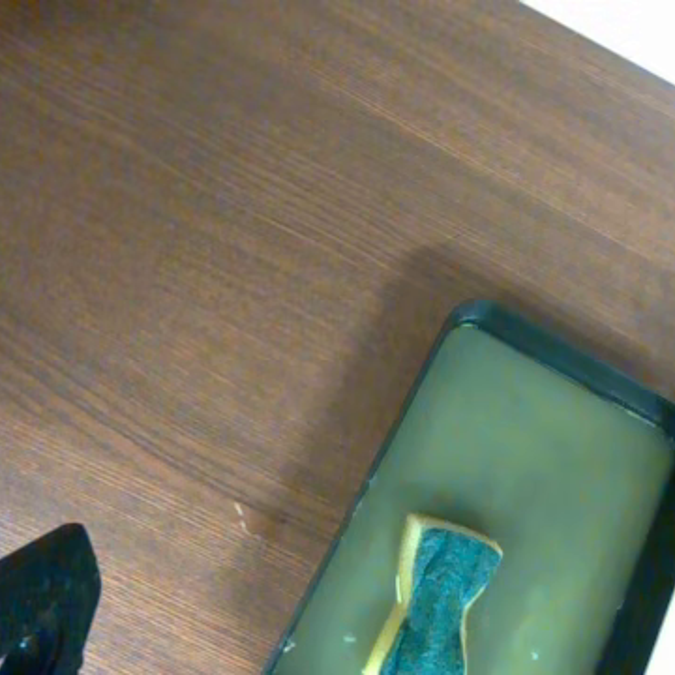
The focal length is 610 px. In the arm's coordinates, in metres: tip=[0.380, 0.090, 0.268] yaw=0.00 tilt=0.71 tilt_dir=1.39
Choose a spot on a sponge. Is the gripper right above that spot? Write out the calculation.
Sponge: at (450, 555)
Going straight down, the gripper lands at: (325, 505)
Error right in the picture: about 0.070 m
Error up in the picture: about -0.026 m
Picture right, in the arm's axes = (cos(yaw), sin(yaw)) = (cos(0.00), sin(0.00)) = (1.000, 0.000)
Picture up, in the arm's axes = (-sin(yaw), cos(yaw)) = (0.000, 1.000)
Move = error right * picture right + error up * picture up = 0.070 * (1.000, 0.000) + (-0.026) * (0.000, 1.000) = (0.070, -0.026) m
Goal = tip + move = (0.380, 0.090) + (0.070, -0.026) = (0.450, 0.064) m
Distance to move = sqrt(0.070^2 + (-0.026)^2) = 0.075 m
Lined up (within 0.02 m)? 0.075 >= 0.02, so no
